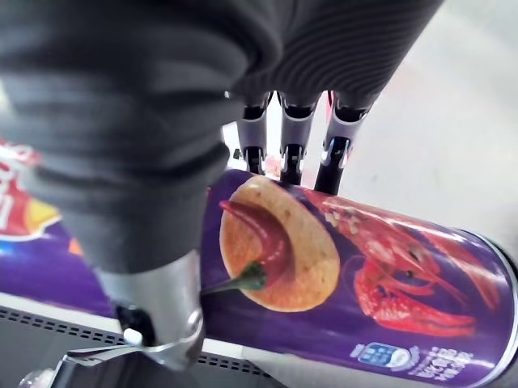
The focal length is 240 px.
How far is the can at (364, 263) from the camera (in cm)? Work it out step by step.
True size ≈ 6.6 cm
Opposite edges: (341, 365), (377, 208)
Size in the image = sqrt((377 - 341)^2 + (365 - 208)^2) = 161 px
Depth = focal length * true size / size in the image = 240 * 6.6 / 161 = 9.8 cm
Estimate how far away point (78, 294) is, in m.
0.087
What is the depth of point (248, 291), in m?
0.088
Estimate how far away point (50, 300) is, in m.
0.088
